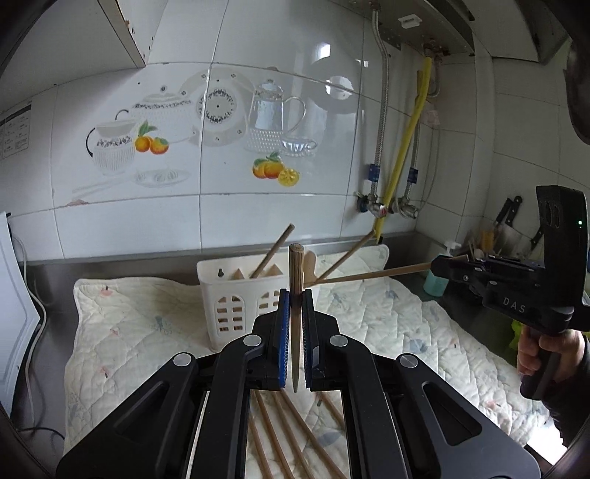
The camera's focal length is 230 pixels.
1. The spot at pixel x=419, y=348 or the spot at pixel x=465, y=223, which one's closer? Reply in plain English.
The spot at pixel x=419, y=348, I think.
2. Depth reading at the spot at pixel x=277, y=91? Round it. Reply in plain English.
37 cm from the camera.
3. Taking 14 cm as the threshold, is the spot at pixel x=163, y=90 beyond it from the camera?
yep
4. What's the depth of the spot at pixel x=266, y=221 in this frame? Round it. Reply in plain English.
Roughly 47 cm.
